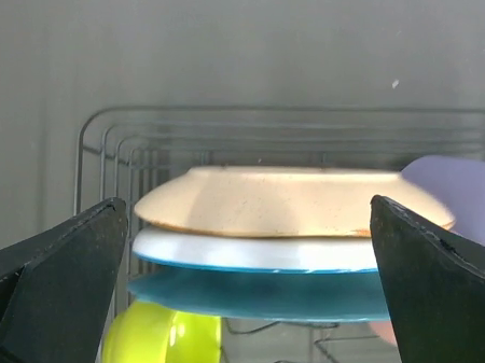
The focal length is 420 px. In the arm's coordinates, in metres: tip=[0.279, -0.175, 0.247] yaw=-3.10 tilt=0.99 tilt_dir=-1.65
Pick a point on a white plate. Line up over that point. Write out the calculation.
White plate: pixel (157, 245)
Going straight down, the gripper lands at: (226, 205)
Error right in the image ≈ -0.033 m
Error up in the image ≈ -0.020 m
Image right, in the arm's axes = (cos(yaw), sin(yaw)) = (cos(-3.10), sin(-3.10)) = (-0.999, -0.042)
Image up, in the arm's axes = (-sin(yaw), cos(yaw)) = (0.042, -0.999)
Move = error right × image right + error up × image up = -0.033 × (-0.999, -0.042) + (-0.020) × (0.042, -0.999) = (0.032, 0.021) m
Goal = tip + move = (0.279, -0.175) + (0.032, 0.021) = (0.311, -0.154) m
Length of the move = √(0.032² + 0.021²) = 0.038 m
Lined up before the move (within 0.02 m)? 0.038 ≥ 0.02, so no
